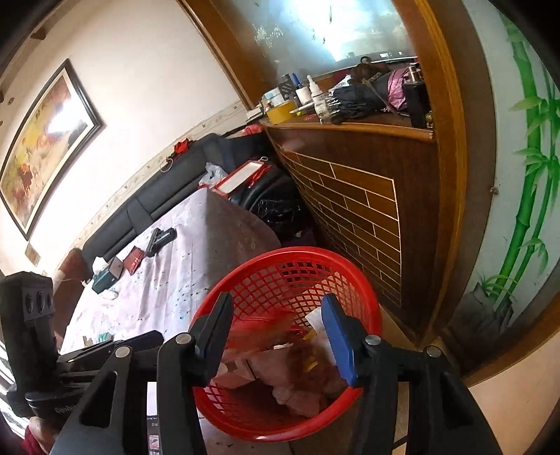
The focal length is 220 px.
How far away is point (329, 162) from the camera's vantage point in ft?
1.694

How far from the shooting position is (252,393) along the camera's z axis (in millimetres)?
205

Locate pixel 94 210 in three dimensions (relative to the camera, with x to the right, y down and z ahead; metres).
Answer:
(-1.791, -0.308, 1.543)

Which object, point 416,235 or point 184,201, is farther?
point 184,201

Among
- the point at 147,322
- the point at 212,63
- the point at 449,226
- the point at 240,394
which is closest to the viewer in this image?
the point at 240,394

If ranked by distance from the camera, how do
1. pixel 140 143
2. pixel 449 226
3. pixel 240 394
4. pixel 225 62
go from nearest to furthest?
pixel 240 394
pixel 449 226
pixel 225 62
pixel 140 143

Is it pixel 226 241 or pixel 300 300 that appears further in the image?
pixel 226 241

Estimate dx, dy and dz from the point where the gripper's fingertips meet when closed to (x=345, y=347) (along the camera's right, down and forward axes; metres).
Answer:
(0.026, 0.005, -0.054)

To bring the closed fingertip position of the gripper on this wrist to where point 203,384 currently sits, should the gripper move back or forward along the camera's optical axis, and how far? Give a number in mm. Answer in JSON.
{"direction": "back", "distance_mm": 69}

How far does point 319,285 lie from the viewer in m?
0.259

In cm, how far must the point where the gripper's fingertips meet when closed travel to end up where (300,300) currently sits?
15.4

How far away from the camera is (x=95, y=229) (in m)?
1.608

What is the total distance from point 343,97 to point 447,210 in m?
0.264

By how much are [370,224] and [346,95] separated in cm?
34.0

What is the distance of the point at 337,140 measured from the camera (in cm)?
41.5

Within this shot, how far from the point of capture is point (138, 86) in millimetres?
1150

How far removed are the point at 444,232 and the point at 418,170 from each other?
0.117 metres

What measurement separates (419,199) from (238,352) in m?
0.373

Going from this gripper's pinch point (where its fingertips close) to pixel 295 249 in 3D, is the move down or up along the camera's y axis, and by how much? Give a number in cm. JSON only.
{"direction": "up", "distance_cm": 2.8}

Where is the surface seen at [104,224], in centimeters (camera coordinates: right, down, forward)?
(-162.2, -16.6, 154.4)

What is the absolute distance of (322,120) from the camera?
1.303ft

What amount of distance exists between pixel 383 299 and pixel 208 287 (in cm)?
71.2

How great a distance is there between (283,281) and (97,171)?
6.895 ft

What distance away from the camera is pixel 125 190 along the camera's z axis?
1565 mm

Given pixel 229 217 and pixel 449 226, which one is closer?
pixel 449 226

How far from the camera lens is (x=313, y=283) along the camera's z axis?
0.861 ft

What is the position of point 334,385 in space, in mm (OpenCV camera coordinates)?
(63, 156, 189)
